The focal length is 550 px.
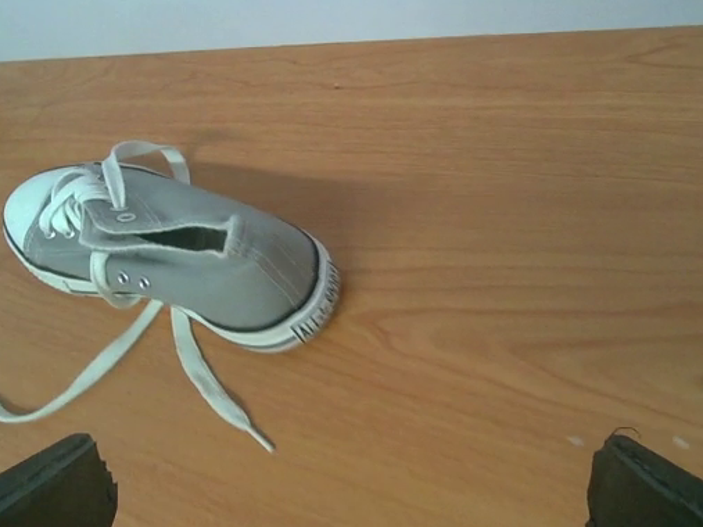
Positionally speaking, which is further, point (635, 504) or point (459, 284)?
point (459, 284)

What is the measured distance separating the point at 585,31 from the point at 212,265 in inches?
9.57

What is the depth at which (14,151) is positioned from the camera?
0.454 metres

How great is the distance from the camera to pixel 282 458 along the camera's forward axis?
0.806 feet

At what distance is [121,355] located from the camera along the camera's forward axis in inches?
12.00

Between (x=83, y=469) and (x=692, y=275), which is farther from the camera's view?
(x=692, y=275)

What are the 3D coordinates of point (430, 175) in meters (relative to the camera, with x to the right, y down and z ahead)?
(0.042, -0.047, 0.293)

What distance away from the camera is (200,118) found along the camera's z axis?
1.269 ft

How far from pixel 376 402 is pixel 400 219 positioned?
97 millimetres

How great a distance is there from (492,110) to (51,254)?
0.264 meters

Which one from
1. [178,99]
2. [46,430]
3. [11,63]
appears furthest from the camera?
[11,63]

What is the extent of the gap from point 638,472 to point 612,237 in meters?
0.188

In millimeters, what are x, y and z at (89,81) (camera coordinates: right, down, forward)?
(-229, -159, 468)

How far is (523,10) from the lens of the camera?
309mm

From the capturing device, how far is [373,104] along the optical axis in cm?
33.4

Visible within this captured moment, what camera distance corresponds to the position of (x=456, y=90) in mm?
316

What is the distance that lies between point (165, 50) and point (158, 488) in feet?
1.139

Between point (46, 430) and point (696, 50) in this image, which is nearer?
point (696, 50)

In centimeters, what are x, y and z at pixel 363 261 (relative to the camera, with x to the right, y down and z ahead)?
(0.6, -0.1, 28.2)

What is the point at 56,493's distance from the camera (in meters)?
0.075

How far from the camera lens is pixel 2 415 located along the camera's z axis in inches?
12.37

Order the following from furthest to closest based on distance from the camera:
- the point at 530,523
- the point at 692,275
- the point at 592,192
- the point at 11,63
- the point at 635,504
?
the point at 11,63 → the point at 592,192 → the point at 692,275 → the point at 530,523 → the point at 635,504

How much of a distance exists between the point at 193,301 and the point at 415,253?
0.361 feet
